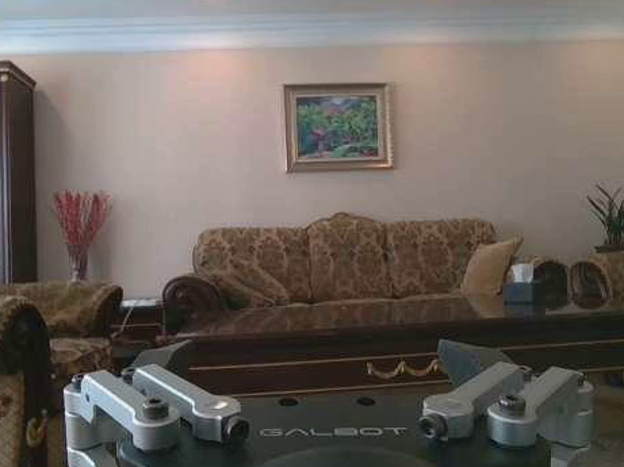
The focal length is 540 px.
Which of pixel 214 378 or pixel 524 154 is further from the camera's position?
pixel 524 154

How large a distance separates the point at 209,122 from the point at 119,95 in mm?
662

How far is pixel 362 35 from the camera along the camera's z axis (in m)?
3.930

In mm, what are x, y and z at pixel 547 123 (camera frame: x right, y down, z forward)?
(1760, -821, 4052)

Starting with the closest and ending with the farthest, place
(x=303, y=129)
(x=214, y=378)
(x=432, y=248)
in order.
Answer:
(x=214, y=378), (x=432, y=248), (x=303, y=129)

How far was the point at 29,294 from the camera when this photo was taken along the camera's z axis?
214.1 cm

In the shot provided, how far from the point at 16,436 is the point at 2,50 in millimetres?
3192

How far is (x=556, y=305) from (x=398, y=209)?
1916 mm

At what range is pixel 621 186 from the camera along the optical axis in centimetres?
408.2

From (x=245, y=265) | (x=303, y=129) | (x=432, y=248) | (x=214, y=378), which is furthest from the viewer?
(x=303, y=129)

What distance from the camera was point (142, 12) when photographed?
3.649m

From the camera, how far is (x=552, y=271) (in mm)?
3008

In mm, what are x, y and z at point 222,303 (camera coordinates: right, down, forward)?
(-489, 385, 2899)

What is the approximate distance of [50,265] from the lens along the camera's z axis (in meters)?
3.613

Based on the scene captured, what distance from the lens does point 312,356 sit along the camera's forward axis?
169.1cm

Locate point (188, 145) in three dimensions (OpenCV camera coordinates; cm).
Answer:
(-87.9, -62.6, 375.9)

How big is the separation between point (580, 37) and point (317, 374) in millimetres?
3714

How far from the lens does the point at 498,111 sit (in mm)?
4017

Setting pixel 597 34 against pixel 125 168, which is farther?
pixel 597 34

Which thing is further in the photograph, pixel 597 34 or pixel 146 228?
pixel 597 34

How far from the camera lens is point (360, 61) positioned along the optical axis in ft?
12.896

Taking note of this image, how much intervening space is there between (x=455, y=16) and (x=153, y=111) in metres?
2.330

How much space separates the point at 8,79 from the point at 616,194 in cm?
433.1
